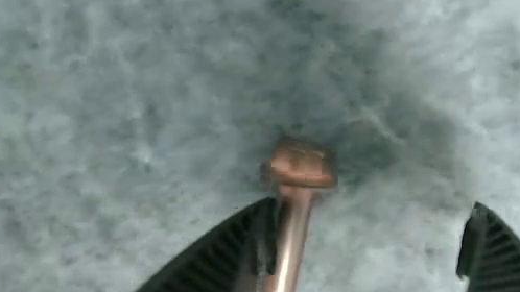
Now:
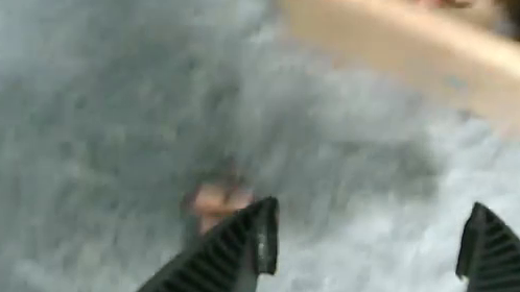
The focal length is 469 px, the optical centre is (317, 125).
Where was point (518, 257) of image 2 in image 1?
on the gripper
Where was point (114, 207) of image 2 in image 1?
[382, 170]
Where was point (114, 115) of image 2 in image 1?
[418, 82]
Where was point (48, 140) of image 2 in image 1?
[346, 80]
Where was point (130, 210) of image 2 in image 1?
[395, 179]
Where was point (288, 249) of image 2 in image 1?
out of view
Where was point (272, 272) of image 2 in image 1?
on the gripper
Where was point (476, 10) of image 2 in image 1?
out of view
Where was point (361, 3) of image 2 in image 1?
out of view
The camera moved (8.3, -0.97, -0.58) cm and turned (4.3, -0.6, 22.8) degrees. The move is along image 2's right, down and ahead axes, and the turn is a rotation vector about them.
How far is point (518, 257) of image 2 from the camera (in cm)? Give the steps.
Same point in image 1: it moves with the camera, so can't triangulate
Estimated depth ≈ 10.0 cm
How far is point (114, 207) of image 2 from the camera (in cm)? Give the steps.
Same point in image 1: (382, 170)
Lens distortion: small
With the camera's turn undone = (382, 170) rotated by (-4.3, 0.6, -22.8) degrees = (407, 175)
Shift in x = 407 - 114 = 293 px
Pixels from centre = 407 - 317 = 90 px
Depth = (focal length · move right - pixels from centre · move ahead) / shift = (469 · 8.3 - 90 · (-0.58)) / 293 = (3892.7 - (-52.2)) / 293 = 3944.9 / 293 = 13.5 cm
